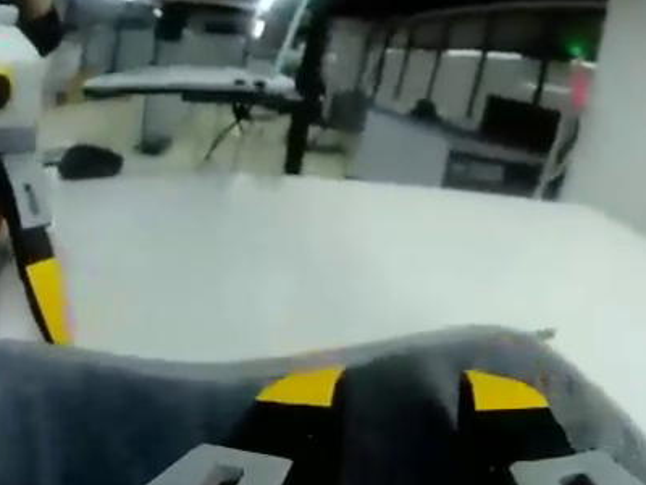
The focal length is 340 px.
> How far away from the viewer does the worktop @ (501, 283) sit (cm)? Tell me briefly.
Approximately 28.4 centimetres.
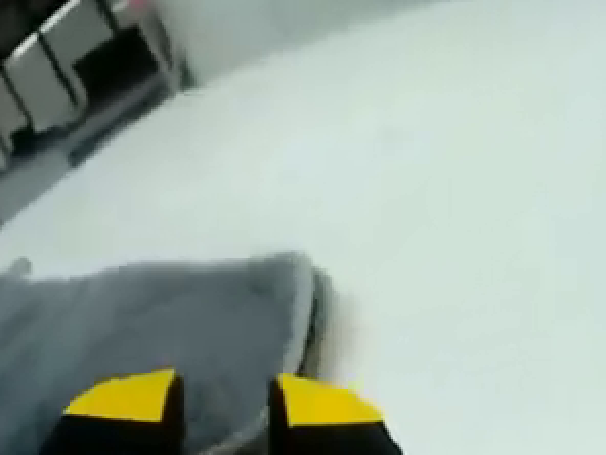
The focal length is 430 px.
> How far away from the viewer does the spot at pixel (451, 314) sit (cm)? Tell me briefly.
Approximately 15.9 centimetres.
